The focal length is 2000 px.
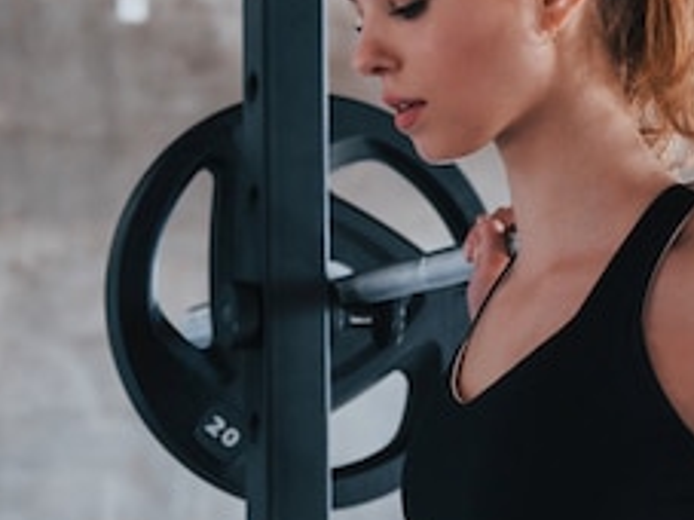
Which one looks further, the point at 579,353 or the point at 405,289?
the point at 405,289

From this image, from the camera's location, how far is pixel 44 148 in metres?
7.17

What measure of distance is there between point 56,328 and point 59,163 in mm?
585

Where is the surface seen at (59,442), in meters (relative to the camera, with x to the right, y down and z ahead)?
(-1.01, 0.64, 7.12)

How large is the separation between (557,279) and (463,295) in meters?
0.36

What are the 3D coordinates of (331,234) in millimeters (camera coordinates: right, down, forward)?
(-13, -23, 1780)

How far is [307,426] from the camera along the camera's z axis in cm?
150

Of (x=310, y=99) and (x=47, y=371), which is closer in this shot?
(x=310, y=99)

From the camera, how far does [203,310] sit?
1669 millimetres

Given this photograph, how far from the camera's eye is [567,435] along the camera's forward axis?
4.04 feet

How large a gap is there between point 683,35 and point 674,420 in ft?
1.13

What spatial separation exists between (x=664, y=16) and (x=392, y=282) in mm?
305

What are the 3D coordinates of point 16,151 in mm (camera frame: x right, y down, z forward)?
(-1157, -381, 7142)

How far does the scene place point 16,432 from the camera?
278 inches

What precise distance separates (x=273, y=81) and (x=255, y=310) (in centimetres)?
17

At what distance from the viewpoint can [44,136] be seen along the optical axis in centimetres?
718

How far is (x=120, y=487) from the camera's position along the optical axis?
7182 mm

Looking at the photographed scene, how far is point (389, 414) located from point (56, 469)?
1.32 metres

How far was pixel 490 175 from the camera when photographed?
25.1ft

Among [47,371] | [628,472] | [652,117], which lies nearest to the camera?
[628,472]

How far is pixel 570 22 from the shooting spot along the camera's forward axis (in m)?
1.38

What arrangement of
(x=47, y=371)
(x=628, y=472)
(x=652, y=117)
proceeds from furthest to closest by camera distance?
(x=47, y=371) > (x=652, y=117) > (x=628, y=472)
